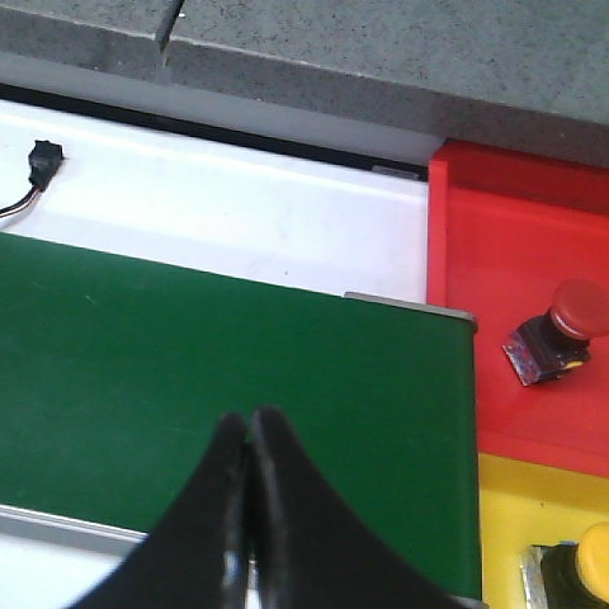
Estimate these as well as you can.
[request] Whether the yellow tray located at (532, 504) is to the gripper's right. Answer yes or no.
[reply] Yes.
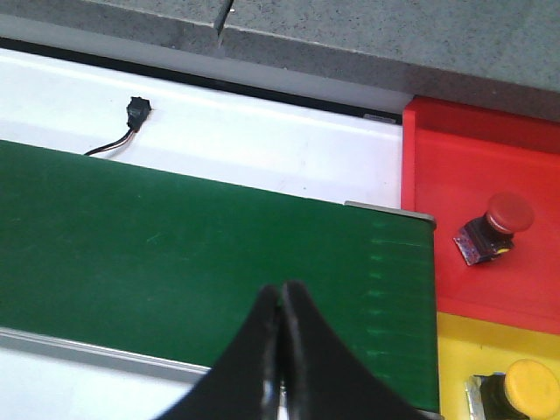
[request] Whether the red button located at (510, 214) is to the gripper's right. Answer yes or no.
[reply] Yes.
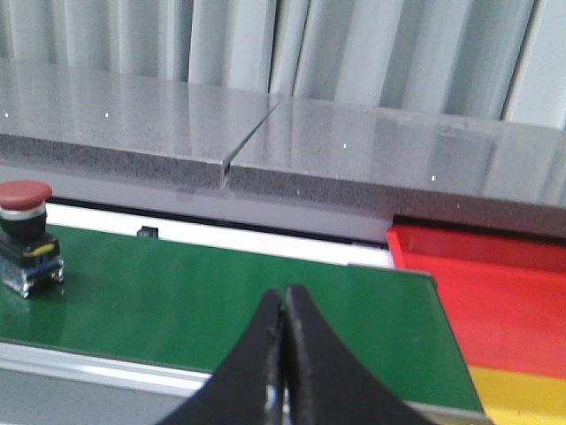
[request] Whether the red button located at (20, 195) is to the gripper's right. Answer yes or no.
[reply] No.
